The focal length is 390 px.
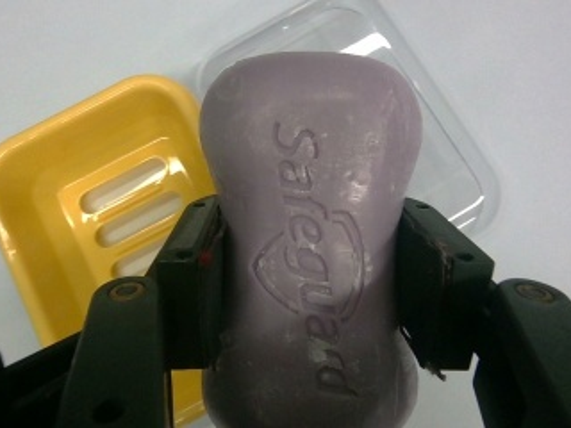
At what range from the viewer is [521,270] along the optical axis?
0.178 meters

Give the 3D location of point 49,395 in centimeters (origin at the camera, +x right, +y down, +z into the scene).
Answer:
(-3.8, 2.9, 5.9)

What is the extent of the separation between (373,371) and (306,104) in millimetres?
52

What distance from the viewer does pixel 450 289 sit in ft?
0.231

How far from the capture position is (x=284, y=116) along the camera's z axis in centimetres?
7.2

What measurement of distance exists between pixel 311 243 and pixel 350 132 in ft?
0.072

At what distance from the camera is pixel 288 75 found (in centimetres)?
7.3

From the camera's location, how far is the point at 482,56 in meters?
0.190

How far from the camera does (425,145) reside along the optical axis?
7.26 inches

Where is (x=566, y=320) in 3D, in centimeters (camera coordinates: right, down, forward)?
(4.4, 1.7, 6.2)

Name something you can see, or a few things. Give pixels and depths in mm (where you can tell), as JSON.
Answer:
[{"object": "yellow soap dish", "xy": [84, 205], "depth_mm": 169}, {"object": "mauve soap bar", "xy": [307, 222], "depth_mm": 73}, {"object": "clear plastic lid", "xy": [446, 152]}]

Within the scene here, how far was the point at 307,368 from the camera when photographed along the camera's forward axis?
7.3 centimetres

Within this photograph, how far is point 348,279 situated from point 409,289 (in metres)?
0.016

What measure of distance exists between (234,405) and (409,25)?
0.616 ft

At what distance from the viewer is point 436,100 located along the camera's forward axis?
7.36 inches

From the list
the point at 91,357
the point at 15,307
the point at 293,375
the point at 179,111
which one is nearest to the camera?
the point at 91,357

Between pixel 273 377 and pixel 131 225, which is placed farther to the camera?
pixel 131 225

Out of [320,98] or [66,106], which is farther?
[66,106]
